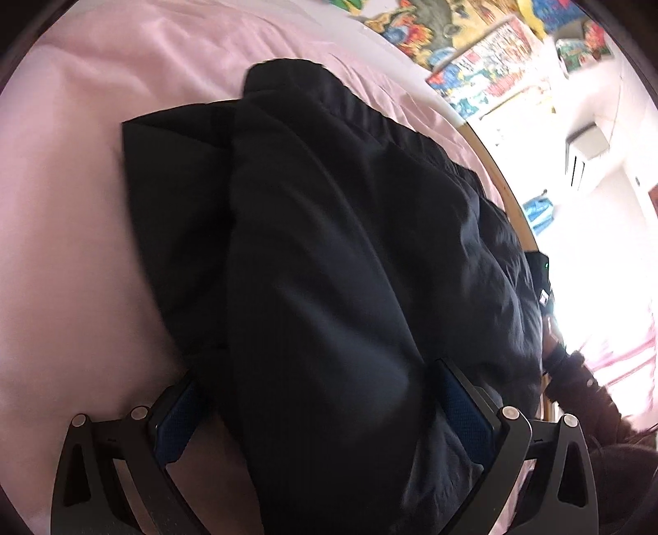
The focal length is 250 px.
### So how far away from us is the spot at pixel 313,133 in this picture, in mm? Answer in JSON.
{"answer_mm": 94}

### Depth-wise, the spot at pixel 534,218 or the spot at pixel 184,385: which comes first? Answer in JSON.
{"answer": "spot at pixel 184,385"}

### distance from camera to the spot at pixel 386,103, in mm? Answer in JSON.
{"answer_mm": 338}

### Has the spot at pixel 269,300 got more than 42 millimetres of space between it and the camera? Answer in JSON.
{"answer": true}

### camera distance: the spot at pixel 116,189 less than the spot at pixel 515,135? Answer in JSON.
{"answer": true}

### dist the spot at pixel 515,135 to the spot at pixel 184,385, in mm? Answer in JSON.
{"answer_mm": 1194}

